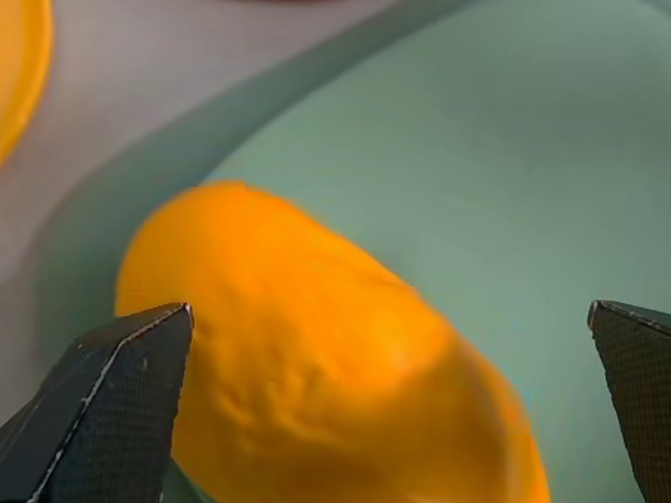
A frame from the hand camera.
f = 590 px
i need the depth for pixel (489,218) Roughly 18.8 cm.
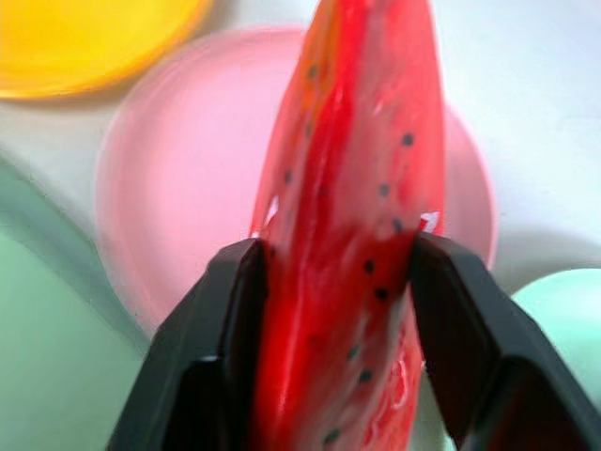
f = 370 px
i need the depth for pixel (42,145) Roughly 18.8 cm.
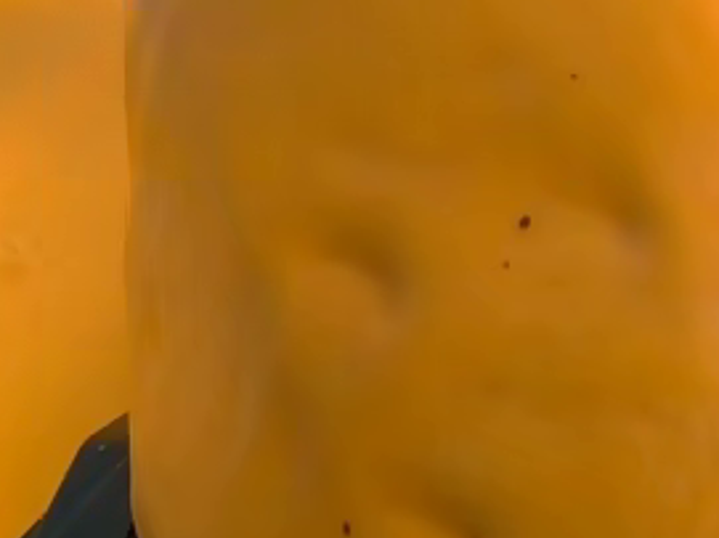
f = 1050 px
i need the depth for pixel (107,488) Roughly 7.4 cm.
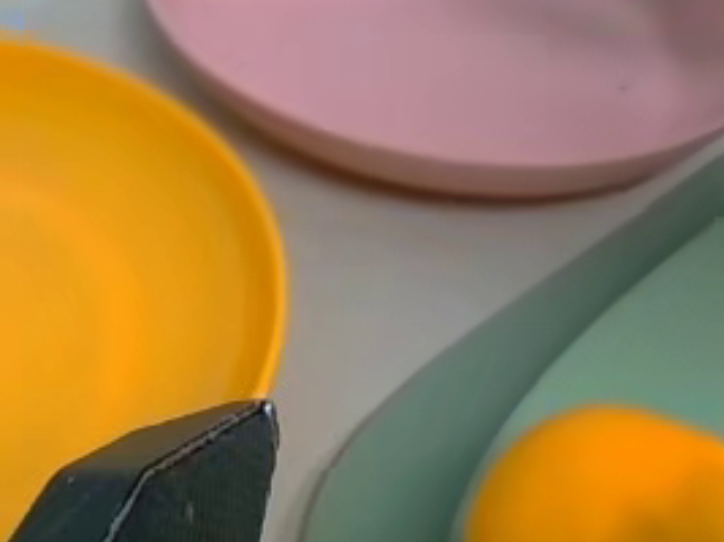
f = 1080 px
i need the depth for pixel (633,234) Roughly 26.6 cm.
